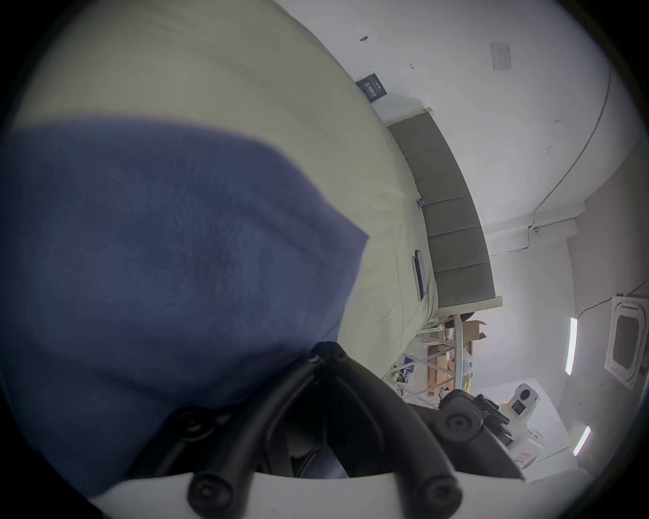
Input: Verify: pixel column 276, row 93 has smaller depth from the camera than pixel column 446, row 163.
A. Yes B. No
Output: A. Yes
Input: What's the z-distance of pixel column 463, row 182 from the camera?
A. 1327 millimetres B. 721 millimetres
Output: B. 721 millimetres
Input: Of the two, pixel column 289, row 261 and pixel column 234, row 282, which one is farther back?
A. pixel column 289, row 261 B. pixel column 234, row 282
Output: A. pixel column 289, row 261
